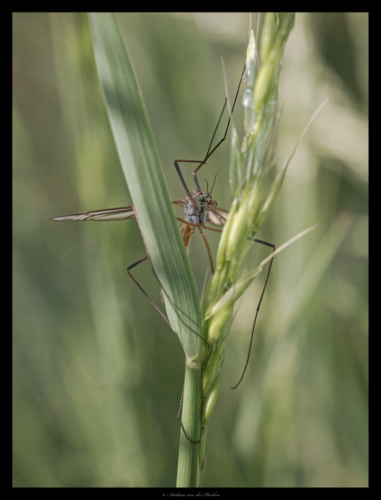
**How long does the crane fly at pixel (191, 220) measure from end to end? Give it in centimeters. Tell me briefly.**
Tip to tip, the crane fly at pixel (191, 220) measures about 5.5 cm.

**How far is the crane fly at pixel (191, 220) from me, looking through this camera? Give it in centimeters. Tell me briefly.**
From the lens, the crane fly at pixel (191, 220) is about 5.3 cm away.

